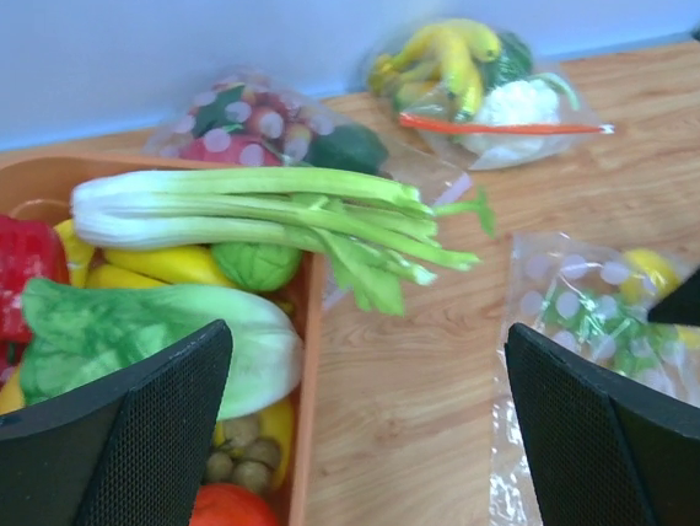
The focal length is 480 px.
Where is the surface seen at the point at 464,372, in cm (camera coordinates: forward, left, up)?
(49.1, -12.0, -11.4)

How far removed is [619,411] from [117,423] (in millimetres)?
87

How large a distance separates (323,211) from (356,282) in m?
0.049

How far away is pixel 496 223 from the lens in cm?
57.6

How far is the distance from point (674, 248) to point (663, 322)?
168 mm

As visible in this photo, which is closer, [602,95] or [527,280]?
[527,280]

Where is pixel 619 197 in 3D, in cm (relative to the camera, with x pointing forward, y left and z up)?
(60.7, -35.1, 8.6)

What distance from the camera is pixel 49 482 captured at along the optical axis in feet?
0.219

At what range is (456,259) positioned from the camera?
27.5 centimetres

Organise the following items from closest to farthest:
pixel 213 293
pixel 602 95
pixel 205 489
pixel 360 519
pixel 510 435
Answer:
pixel 205 489 < pixel 213 293 < pixel 360 519 < pixel 510 435 < pixel 602 95

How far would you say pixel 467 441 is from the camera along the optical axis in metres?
0.461

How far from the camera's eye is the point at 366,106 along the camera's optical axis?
64.2cm

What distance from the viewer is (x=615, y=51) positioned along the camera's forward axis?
2.416ft

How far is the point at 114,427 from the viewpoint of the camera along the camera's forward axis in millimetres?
83

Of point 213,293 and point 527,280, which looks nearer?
point 213,293

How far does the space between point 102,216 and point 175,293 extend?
10.2 centimetres

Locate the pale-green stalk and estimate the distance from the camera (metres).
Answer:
[252, 208], 0.323 metres

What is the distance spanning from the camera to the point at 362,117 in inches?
24.95
